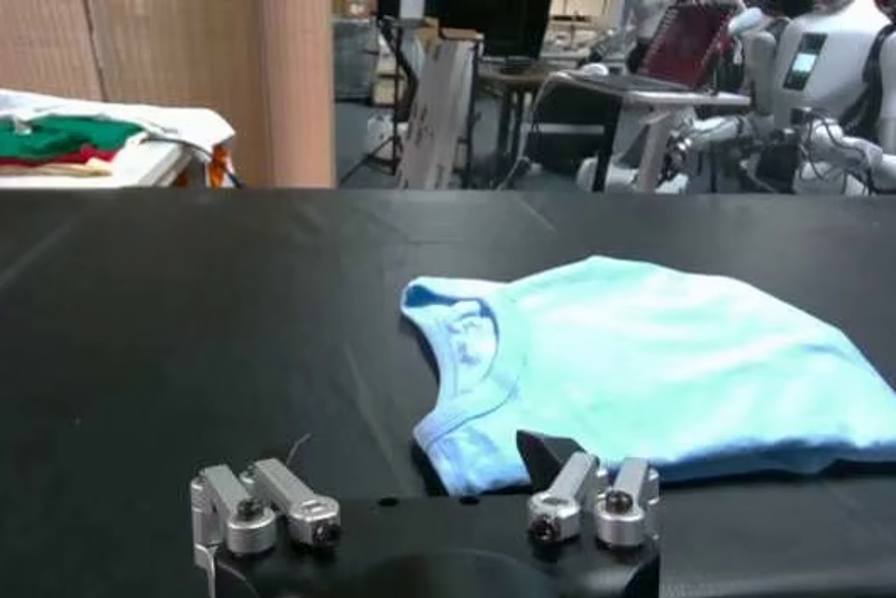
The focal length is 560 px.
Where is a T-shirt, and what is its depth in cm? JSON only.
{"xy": [666, 366], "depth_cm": 34.1}
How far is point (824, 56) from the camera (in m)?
1.693
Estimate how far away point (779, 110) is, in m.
1.819
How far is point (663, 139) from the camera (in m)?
1.781
